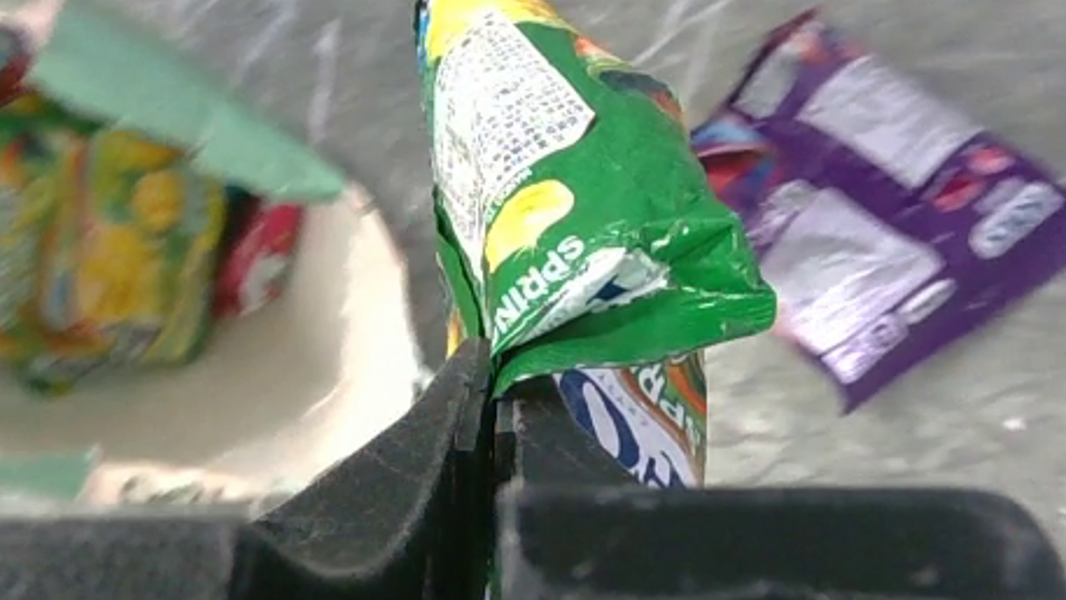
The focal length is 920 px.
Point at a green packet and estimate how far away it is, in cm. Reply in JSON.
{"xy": [556, 204], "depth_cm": 13.2}
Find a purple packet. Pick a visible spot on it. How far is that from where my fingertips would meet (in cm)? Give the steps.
Where the fingertips would meet: at (518, 358), depth ≈ 14.9 cm
Purple packet: at (899, 197), depth ≈ 36.8 cm
Ahead = object depth − fingertip depth = 36.8 − 14.9 = 21.9 cm
Right of the fingertips ≈ 14.9 cm
Down from the fingertips ≈ -4.0 cm
Distance = √(ahead² + right² + down²) = √(21.9² + 14.9² + (-4.0)²) = 26.8 cm
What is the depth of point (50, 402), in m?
0.50
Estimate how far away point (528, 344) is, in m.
0.13
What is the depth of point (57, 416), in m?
0.50
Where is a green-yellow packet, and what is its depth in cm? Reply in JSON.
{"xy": [33, 236], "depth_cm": 41.0}
